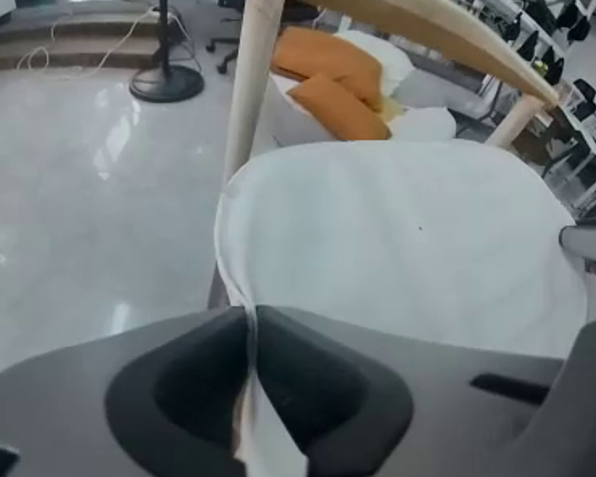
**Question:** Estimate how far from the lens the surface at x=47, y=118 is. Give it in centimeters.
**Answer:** 74.1 cm

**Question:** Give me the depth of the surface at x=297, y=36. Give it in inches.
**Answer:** 37.8 in

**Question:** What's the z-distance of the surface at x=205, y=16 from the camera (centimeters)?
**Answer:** 135.7 cm

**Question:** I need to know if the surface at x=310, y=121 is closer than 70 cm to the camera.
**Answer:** no

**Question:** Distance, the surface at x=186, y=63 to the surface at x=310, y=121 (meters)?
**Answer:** 1.155 m

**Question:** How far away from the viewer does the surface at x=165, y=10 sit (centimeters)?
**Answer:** 74.5 cm

